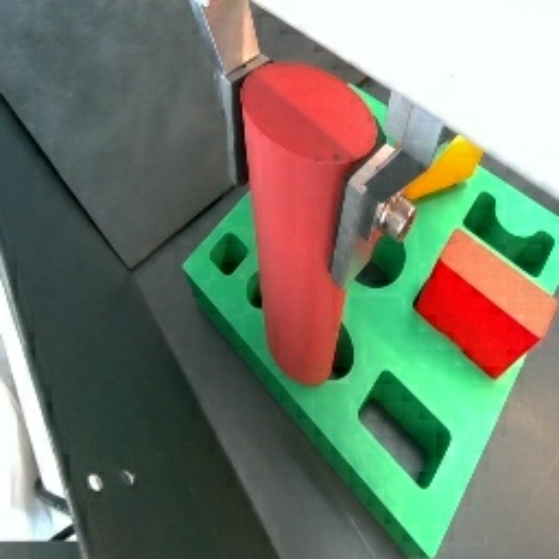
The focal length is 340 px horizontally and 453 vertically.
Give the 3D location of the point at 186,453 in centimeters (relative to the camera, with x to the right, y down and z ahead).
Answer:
(-5.7, 8.4, 22.4)

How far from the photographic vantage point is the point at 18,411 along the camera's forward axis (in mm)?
310

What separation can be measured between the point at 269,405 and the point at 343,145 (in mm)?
198

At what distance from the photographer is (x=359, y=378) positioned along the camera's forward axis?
0.236 metres

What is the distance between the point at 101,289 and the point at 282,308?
0.524 ft

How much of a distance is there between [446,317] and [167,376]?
20.8cm

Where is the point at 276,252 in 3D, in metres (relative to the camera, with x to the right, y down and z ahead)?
(0.001, -0.010, 0.151)

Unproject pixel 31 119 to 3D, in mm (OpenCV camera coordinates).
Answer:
(-207, -105, 290)

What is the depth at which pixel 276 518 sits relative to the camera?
24.8cm

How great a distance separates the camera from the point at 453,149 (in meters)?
0.253

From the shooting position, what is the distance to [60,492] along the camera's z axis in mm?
274

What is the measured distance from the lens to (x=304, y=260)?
14.8 cm

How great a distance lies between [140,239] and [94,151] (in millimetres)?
72

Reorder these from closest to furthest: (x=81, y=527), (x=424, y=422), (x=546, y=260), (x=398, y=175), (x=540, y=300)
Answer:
(x=398, y=175), (x=81, y=527), (x=540, y=300), (x=424, y=422), (x=546, y=260)

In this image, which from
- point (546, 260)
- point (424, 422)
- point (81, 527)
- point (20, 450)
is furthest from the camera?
point (20, 450)

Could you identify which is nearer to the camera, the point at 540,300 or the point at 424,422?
the point at 540,300

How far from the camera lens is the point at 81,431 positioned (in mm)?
155

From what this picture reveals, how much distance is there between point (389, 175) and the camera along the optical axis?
10.3 cm

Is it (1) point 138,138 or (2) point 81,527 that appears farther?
(1) point 138,138

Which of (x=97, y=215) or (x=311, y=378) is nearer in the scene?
(x=311, y=378)

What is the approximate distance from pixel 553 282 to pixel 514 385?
0.067 meters

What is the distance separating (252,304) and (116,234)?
147mm

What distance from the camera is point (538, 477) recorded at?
0.247 m
